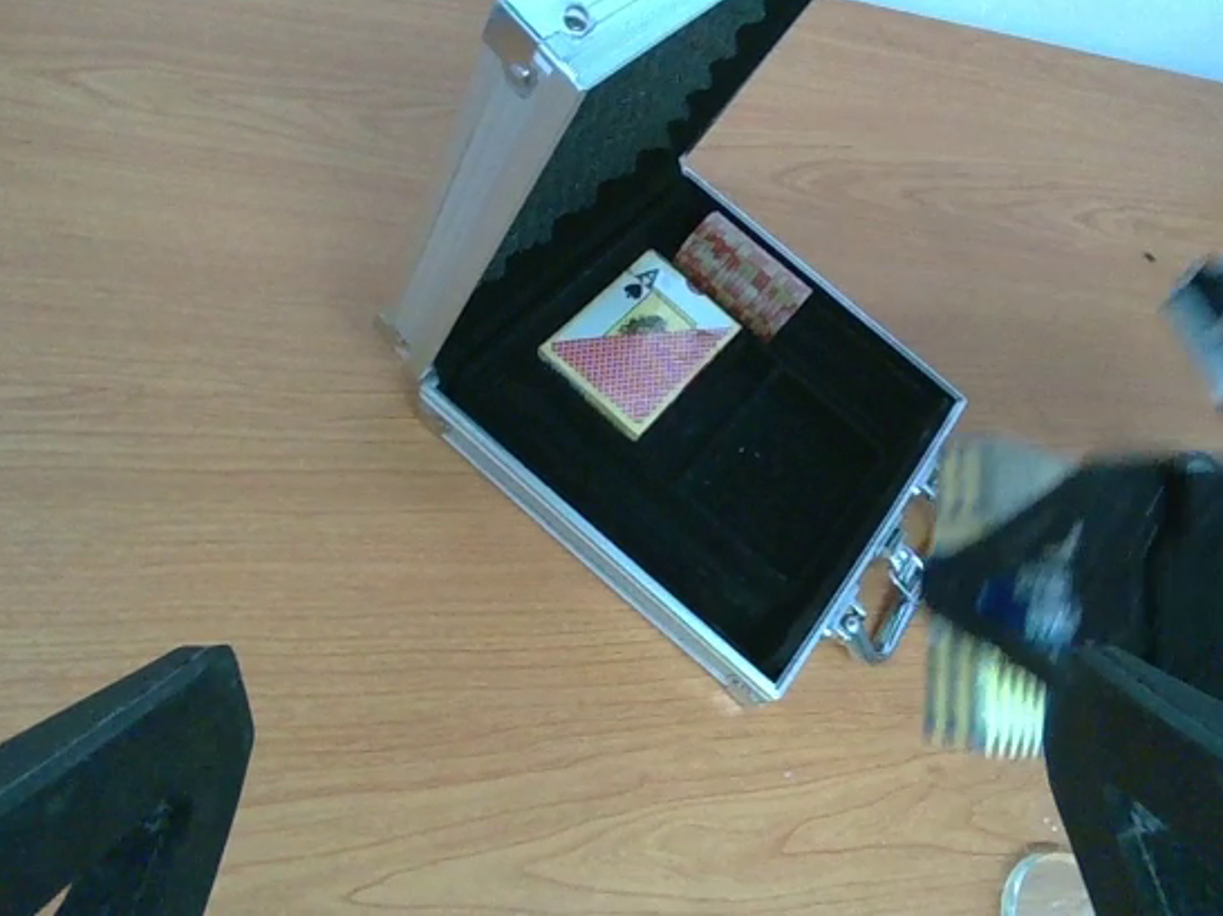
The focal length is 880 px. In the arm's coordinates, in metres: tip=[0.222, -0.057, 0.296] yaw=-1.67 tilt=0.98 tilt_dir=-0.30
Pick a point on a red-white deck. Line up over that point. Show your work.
Red-white deck: pixel (643, 341)
Going straight down, the gripper lands at: (427, 825)
Gap right in the image ≈ 0.077 m
Gap up in the image ≈ 0.218 m
Image right, in the arm's axes = (cos(yaw), sin(yaw)) = (cos(-1.67), sin(-1.67)) = (-0.099, -0.995)
Image up, in the arm's axes = (-sin(yaw), cos(yaw)) = (0.995, -0.099)
Move = gap right × image right + gap up × image up = 0.077 × (-0.099, -0.995) + 0.218 × (0.995, -0.099) = (0.209, -0.098) m
Target = tip + move = (0.222, -0.057) + (0.209, -0.098) = (0.431, -0.155) m
Distance to move = √(0.209² + (-0.098)²) = 0.231 m
Lined up to begin with (within 0.02 m)? 0.231 ≥ 0.02, so no
